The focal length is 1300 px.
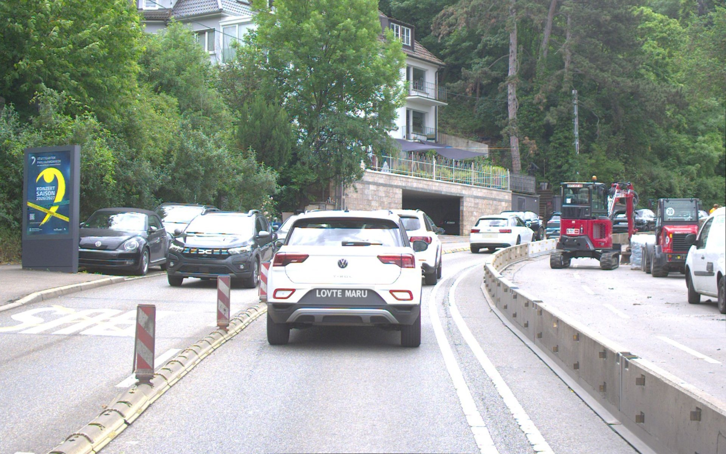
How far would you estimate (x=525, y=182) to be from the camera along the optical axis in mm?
76896

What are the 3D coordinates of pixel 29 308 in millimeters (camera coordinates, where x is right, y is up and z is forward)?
(-4901, -1264, 19187)

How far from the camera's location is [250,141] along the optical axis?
164 ft

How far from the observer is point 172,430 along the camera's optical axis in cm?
911

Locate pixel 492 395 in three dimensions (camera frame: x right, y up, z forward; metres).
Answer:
(1.13, -1.47, 11.12)

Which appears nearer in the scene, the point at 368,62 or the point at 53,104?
the point at 53,104

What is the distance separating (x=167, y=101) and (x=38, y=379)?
32.5 metres

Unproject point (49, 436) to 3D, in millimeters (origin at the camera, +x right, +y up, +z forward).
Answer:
(-2095, -1430, 8725)

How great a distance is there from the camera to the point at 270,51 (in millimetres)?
60875

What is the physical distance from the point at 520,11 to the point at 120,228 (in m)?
54.2

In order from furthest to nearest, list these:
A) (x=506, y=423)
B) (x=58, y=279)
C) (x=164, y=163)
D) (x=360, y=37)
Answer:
(x=360, y=37) > (x=164, y=163) > (x=58, y=279) > (x=506, y=423)

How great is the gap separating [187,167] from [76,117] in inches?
453

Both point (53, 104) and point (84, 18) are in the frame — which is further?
point (84, 18)

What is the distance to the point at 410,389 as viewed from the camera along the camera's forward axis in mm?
11589

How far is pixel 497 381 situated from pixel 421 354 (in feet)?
7.36

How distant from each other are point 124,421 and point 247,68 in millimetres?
52089

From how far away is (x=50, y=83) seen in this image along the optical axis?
31723 mm

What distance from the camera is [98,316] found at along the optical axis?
59.4 feet

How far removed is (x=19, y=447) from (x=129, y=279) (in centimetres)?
1796

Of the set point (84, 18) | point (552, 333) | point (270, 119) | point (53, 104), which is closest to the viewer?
point (552, 333)

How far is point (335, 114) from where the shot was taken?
59.0m

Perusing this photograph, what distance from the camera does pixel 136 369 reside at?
1244 centimetres

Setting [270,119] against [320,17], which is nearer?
[270,119]
